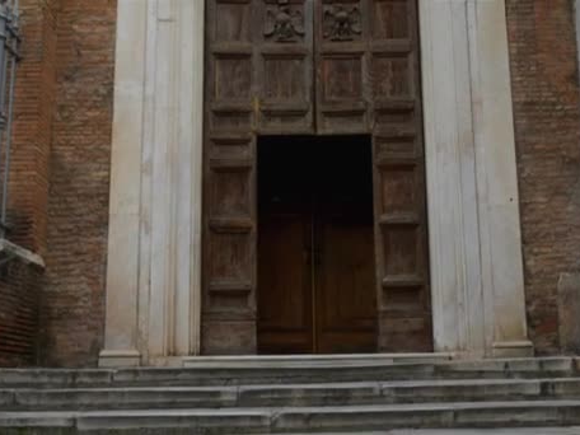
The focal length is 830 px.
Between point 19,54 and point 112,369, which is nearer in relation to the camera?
point 112,369

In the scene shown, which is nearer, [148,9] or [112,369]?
[112,369]

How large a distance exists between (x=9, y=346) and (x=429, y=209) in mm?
3662

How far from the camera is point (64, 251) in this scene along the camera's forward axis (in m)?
7.16

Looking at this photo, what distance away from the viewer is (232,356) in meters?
6.85

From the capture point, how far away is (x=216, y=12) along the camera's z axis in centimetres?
787

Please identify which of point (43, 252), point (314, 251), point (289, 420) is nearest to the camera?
point (289, 420)

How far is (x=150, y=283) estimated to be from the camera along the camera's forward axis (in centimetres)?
705

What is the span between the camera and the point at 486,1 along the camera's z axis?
7.48m

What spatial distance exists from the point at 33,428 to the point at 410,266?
12.0 ft

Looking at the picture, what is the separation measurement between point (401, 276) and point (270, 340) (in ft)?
7.34

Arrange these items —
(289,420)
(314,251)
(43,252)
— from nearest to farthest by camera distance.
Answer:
(289,420) < (43,252) < (314,251)

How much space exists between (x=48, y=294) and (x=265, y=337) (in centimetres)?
271

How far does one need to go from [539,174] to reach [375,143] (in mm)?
1488

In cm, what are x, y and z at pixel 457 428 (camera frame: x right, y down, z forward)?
(100, 126, 490)

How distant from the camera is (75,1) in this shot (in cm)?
762

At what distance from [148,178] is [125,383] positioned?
2109 mm

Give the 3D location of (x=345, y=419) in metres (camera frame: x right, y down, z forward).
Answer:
(0.33, 1.21, 4.93)

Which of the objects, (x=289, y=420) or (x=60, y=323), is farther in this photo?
(x=60, y=323)

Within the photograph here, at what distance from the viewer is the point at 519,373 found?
581 centimetres

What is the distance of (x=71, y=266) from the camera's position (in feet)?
23.4

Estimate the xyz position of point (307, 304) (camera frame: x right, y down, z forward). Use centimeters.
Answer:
(19, 96, 914)

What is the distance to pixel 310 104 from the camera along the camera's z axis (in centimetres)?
765
